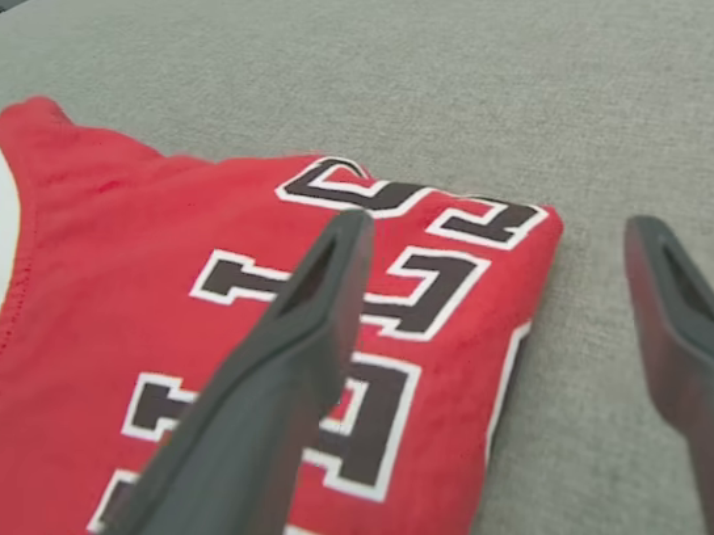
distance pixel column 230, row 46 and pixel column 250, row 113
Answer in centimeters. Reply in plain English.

The estimated distance from pixel column 250, row 113 to pixel column 230, row 46 is 8.8 centimeters.

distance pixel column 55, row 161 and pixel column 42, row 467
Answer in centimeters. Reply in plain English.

The estimated distance from pixel column 42, row 467 to pixel column 55, row 161 is 10.6 centimeters.

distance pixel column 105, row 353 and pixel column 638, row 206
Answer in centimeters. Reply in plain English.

The estimated distance from pixel column 638, row 206 to pixel column 105, row 353 is 14.6 centimeters.

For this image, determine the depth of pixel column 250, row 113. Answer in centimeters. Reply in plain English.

Looking through the camera, pixel column 250, row 113 is about 30.3 centimeters away.

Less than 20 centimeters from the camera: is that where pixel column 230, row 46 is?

No

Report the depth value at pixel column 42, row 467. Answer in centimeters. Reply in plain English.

The camera sees pixel column 42, row 467 at a depth of 15.8 centimeters.

